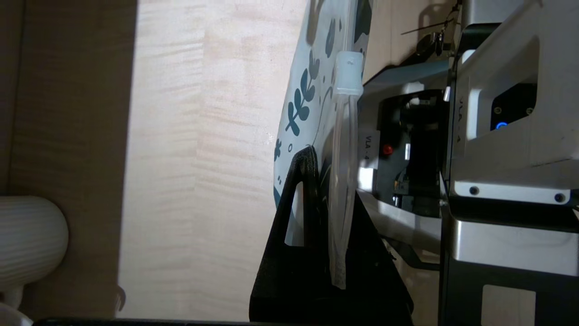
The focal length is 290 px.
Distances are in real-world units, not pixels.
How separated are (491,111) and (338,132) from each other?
1.401ft

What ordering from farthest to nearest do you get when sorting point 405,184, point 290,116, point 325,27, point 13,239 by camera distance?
point 405,184 → point 13,239 → point 290,116 → point 325,27

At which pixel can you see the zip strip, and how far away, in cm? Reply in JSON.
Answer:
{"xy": [339, 189], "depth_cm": 7.5}

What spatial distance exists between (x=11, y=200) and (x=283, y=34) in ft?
1.041

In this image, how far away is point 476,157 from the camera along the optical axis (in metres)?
0.329

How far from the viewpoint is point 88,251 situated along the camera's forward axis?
0.312m

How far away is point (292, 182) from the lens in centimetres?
11.1

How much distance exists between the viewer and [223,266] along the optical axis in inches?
11.35

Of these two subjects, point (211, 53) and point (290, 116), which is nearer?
point (290, 116)

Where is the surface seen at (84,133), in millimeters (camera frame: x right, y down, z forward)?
(-231, -35, 321)

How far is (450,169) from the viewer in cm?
41.9

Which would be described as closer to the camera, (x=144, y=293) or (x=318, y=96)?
(x=318, y=96)

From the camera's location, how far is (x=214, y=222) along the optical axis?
11.50 inches

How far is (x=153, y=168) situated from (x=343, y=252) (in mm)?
283

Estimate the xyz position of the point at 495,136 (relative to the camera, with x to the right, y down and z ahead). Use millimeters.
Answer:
(201, -29, 287)

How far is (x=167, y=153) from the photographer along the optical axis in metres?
0.304

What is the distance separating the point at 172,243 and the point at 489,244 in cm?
38.8

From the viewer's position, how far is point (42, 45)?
0.336 meters
